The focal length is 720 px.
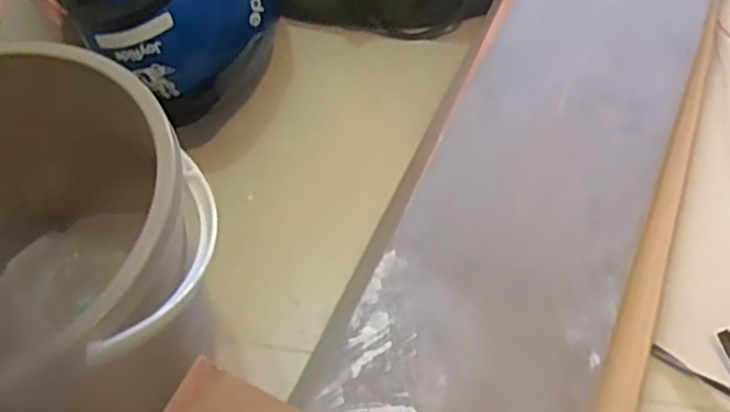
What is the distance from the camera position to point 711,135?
0.860m

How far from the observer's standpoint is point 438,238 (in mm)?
693

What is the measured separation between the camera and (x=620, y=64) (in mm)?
794

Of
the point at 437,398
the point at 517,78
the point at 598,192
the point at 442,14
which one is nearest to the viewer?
the point at 437,398

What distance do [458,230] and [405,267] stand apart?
0.204 ft

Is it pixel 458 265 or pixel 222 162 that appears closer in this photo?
pixel 458 265

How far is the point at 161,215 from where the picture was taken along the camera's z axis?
0.487 meters

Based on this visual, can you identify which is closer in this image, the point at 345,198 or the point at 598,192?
the point at 598,192

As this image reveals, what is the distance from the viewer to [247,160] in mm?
855

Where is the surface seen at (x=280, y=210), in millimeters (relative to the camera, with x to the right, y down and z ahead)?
(-96, 4, 817)

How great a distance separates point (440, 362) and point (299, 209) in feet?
0.881

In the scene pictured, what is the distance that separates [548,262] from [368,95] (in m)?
0.369

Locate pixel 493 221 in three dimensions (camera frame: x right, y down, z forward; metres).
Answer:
(0.123, 0.014, 0.688)

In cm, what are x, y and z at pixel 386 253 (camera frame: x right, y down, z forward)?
(2.2, 4.5, 70.3)

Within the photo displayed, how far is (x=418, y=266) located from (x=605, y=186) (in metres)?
0.203

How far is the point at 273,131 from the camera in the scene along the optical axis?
0.891 metres

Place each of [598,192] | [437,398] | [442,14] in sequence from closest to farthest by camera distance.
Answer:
[437,398] < [598,192] < [442,14]

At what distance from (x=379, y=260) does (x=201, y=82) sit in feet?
0.914

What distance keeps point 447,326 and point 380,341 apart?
0.201 feet

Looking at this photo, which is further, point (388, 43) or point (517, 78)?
point (388, 43)

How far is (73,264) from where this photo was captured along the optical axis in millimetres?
666

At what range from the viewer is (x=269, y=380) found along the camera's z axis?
0.713 meters

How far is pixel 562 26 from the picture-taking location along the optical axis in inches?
32.31
